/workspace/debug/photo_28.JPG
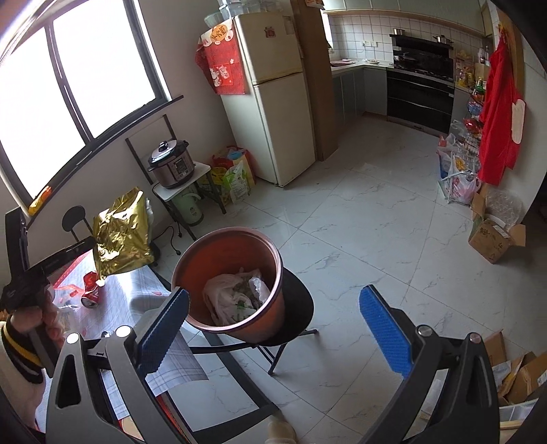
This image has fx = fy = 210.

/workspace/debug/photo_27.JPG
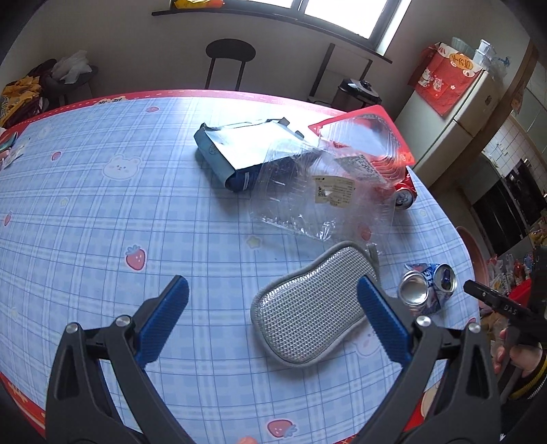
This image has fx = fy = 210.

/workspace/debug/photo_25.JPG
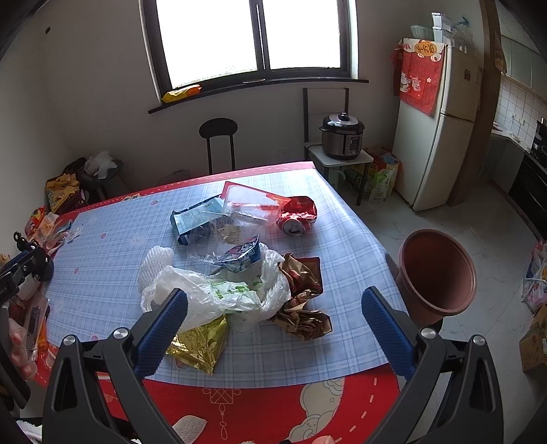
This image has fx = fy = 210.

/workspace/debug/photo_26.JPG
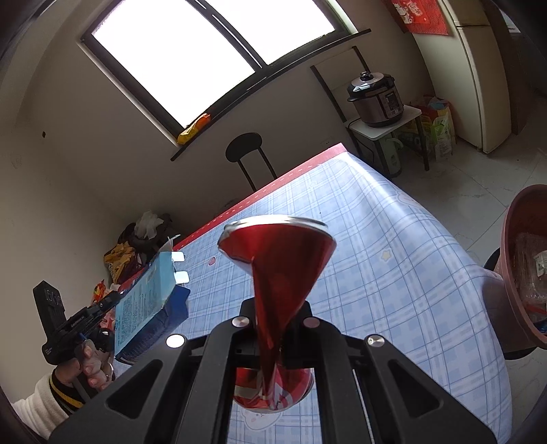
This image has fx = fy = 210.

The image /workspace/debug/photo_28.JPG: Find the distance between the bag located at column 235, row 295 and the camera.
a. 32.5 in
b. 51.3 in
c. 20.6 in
c

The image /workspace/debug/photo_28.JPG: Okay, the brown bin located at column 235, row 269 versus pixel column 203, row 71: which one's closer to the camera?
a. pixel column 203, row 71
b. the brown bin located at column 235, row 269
b

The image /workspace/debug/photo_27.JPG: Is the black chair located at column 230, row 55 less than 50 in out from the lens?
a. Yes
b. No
a

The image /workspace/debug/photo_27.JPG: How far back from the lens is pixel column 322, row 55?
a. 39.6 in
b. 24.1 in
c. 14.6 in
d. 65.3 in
a

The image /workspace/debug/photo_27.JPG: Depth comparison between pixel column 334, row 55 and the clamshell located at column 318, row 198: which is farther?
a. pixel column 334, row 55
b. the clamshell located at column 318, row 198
a

